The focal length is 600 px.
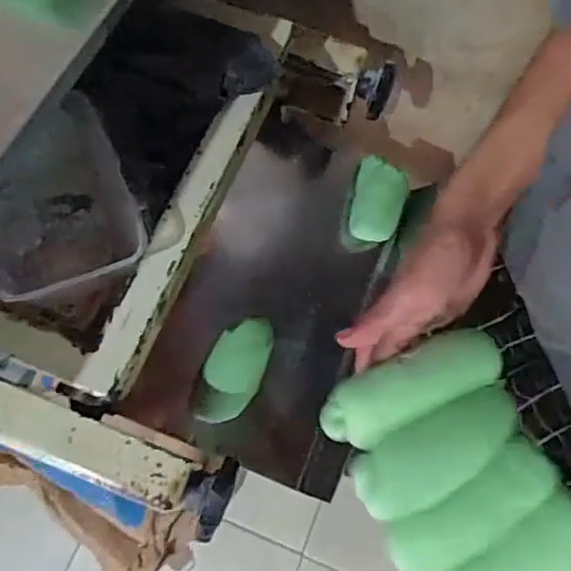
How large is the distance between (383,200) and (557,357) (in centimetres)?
32.5

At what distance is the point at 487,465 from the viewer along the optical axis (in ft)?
1.264

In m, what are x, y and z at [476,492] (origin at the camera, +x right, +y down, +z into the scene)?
(0.119, 0.127, 0.384)

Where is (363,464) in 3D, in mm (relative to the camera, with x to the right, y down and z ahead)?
(49, 110, 384)

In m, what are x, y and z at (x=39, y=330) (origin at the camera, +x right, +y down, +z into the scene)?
(-0.192, 0.034, 0.483)

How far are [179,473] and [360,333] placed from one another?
225mm

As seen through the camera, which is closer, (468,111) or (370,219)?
(370,219)

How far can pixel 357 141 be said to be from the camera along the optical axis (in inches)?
36.96

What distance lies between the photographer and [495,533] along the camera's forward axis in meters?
0.386

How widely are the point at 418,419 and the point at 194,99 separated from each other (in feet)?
1.104

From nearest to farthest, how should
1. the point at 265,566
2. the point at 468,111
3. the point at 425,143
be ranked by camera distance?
1. the point at 468,111
2. the point at 425,143
3. the point at 265,566

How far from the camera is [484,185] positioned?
0.395 meters

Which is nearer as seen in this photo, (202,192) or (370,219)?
(202,192)

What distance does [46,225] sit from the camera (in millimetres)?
533

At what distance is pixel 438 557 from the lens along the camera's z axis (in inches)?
15.06

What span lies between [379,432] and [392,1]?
0.543 meters

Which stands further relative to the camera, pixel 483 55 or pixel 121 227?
pixel 483 55

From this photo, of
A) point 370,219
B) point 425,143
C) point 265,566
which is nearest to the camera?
point 370,219

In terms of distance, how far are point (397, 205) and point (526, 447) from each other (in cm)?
37.2

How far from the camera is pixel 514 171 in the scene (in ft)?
1.281

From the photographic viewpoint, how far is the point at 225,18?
0.576m

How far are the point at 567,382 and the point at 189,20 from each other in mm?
449

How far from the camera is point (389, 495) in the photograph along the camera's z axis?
1.242 feet
